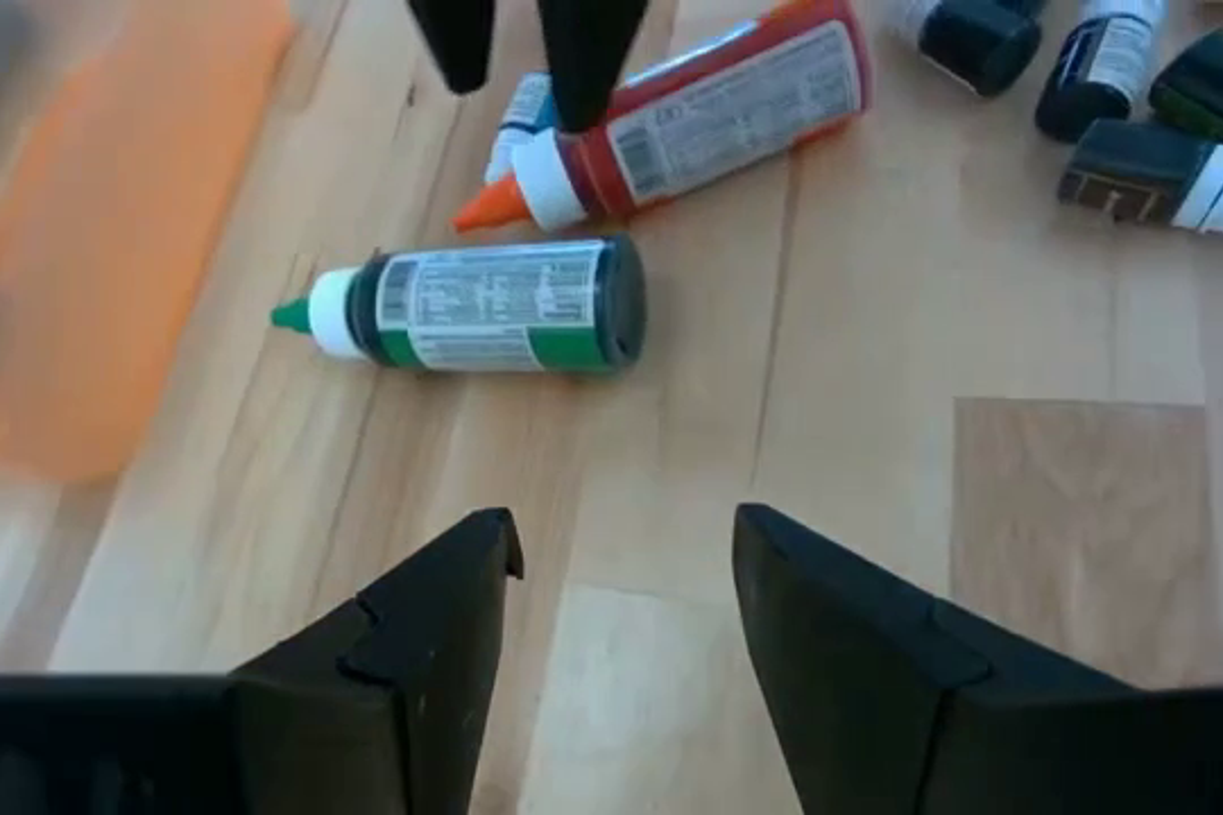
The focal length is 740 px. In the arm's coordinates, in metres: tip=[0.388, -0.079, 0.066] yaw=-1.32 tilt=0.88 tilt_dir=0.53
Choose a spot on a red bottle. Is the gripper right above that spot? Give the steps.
Red bottle: at (766, 87)
Where the gripper would land: (701, 633)
Error right in the image ≈ 0.035 m
Error up in the image ≈ 0.127 m
Image right, in the arm's axes = (cos(yaw), sin(yaw)) = (cos(-1.32), sin(-1.32)) = (0.248, -0.969)
Image up, in the arm's axes = (-sin(yaw), cos(yaw)) = (0.969, 0.248)
Move = error right × image right + error up × image up = 0.035 × (0.248, -0.969) + 0.127 × (0.969, 0.248) = (0.132, -0.002) m
Goal = tip + move = (0.388, -0.079) + (0.132, -0.002) = (0.520, -0.081) m
Distance to move = √(0.132² + (-0.002)²) = 0.132 m
Lined up (within 0.02 m)? 0.132 ≥ 0.02, so no
